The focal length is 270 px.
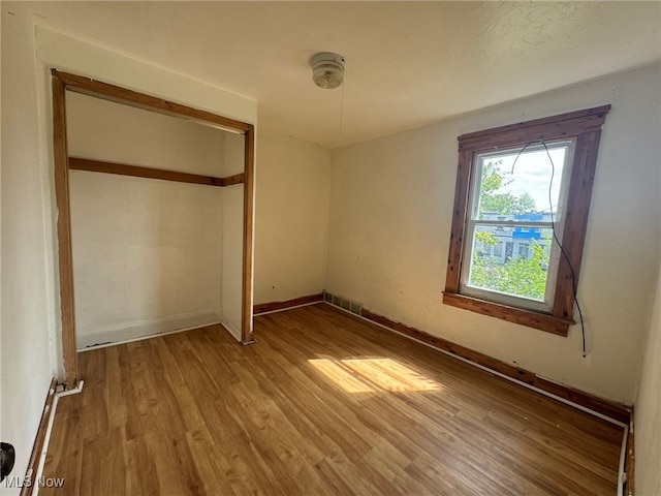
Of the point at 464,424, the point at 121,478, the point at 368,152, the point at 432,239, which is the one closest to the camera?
the point at 121,478

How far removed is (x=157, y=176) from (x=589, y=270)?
3962 millimetres

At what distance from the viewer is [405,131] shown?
10.3 feet

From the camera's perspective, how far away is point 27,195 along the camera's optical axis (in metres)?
1.41

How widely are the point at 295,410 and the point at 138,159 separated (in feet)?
9.17

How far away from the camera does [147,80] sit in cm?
201

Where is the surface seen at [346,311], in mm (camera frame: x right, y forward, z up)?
(237, 3936, -942)

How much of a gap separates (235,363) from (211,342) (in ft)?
1.71

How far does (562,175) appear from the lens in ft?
6.91

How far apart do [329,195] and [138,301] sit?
2.82m

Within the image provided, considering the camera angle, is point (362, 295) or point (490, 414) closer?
point (490, 414)

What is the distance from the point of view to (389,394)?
210cm

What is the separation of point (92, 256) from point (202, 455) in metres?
2.18

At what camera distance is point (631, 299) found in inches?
72.4

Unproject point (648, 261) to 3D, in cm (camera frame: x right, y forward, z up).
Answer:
(212, 177, -9)

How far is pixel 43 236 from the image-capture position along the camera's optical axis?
1.73 m

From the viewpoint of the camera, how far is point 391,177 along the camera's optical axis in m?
3.31

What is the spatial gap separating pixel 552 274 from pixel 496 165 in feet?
3.51

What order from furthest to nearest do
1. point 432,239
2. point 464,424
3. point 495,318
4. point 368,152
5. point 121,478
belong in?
point 368,152 → point 432,239 → point 495,318 → point 464,424 → point 121,478

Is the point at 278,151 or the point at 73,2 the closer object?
the point at 73,2

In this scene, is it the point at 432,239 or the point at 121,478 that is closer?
the point at 121,478

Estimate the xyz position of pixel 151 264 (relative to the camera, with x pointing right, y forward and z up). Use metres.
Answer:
(-1.94, 2.88, -0.17)

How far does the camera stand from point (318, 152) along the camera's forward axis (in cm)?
400
